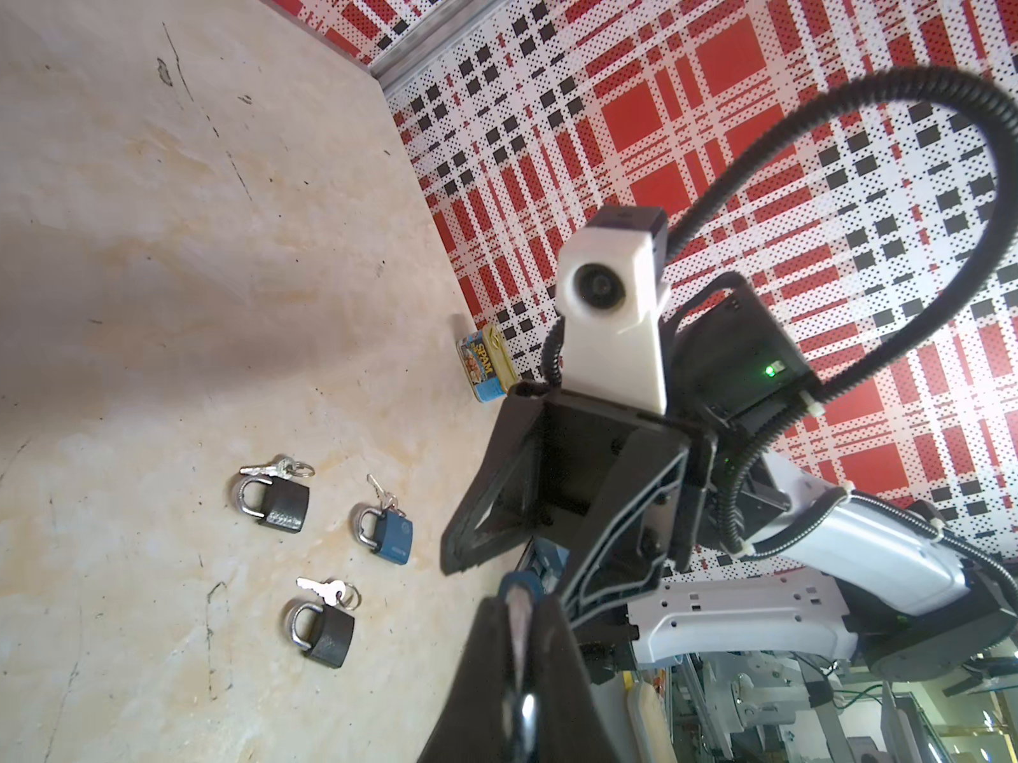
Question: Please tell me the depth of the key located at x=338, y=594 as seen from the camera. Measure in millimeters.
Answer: The depth is 328 millimeters.

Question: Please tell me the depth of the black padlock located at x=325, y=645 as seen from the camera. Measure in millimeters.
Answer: The depth is 298 millimeters.

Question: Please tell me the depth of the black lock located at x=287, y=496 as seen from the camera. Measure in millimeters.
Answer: The depth is 307 millimeters.

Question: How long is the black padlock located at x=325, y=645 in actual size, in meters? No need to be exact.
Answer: It comes to about 0.05 meters.

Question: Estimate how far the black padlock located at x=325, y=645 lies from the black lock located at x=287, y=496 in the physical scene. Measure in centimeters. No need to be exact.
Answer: I get 10 centimeters.

